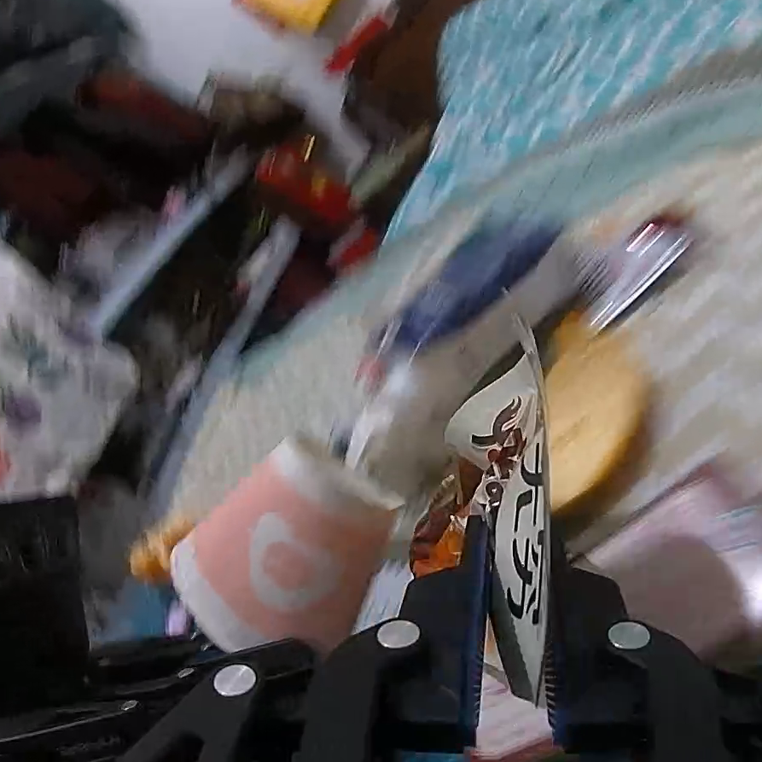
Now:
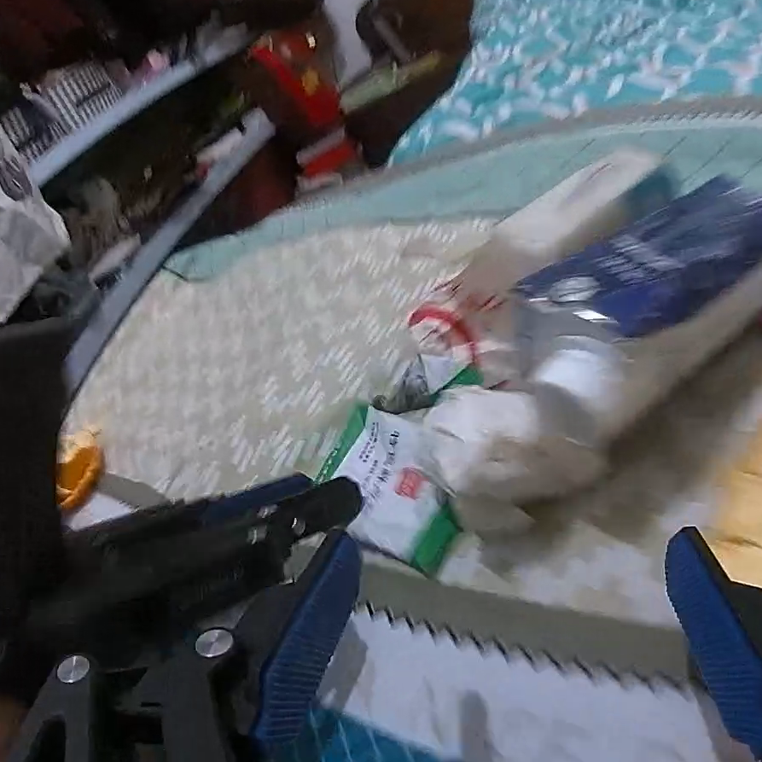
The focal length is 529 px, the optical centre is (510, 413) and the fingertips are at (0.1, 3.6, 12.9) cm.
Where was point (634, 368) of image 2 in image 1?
[436, 368]
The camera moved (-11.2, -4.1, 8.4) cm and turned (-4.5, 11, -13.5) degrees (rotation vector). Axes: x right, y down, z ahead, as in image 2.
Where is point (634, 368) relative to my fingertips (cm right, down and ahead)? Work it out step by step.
In image 1: (436, 368)
Lens distortion: small
Without the rotation = (436, 368) rotated by (4.5, -11, 13.5) degrees = (346, 294)
Shift in x = 346 - 634 = -288 px
Pixels from centre = 346 - 510 = -164 px
Depth = (focal length · move right - pixels from centre · move ahead) / shift = (529 · (-11.2) - (-164) · 8.4) / (-288) = (-5924.8 - (-1377.6)) / (-288) = -4547.2 / (-288) = 15.8 cm
Right of the camera = (x - centre x) · depth / focal length = (634 - 510) · 15.8 / 529 = 3.7 cm
Down from the camera = (y - centre y) · depth / focal length = (368 - 413) · 15.8 / 529 = -1.3 cm
From the fingertips = (right, down, depth) - fingertips = (3.7, -1.3, 15.8) - (0.1, 3.6, 12.9) = (3.6, -4.9, 2.9) cm
Between the fingers? no
